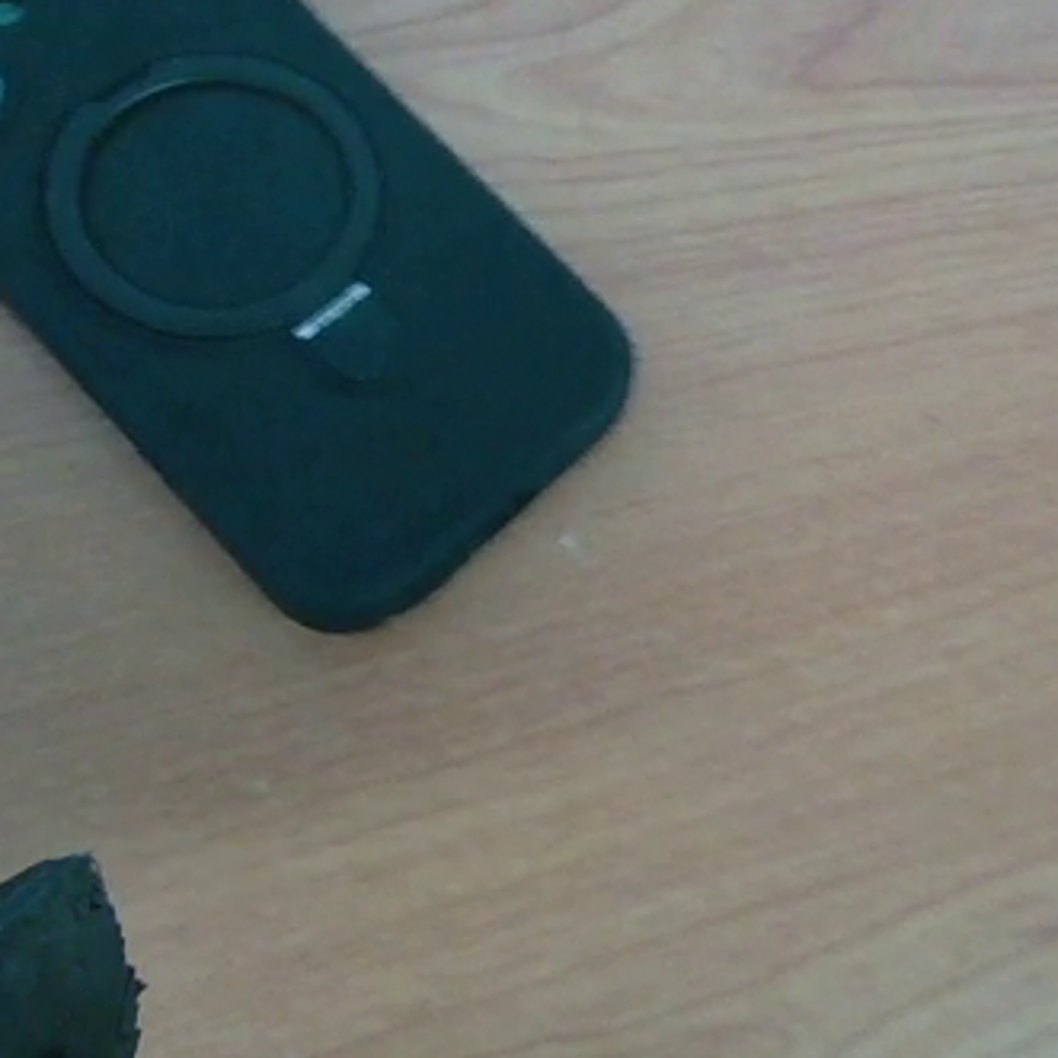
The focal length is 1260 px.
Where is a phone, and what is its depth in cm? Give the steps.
Position in the image: (330, 334)
Opposite edges: (52, 354), (358, 63)
Size in pixels = √((358 - 52)² + (354 - 63)²) = 422 px
Physical size ≈ 7.5 cm
Distance = focal length · physical size / size in pixels = 1260 · 7.5 / 422 = 22.4 cm
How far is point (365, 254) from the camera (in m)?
0.216
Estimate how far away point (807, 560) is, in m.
0.226
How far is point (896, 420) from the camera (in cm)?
23.8
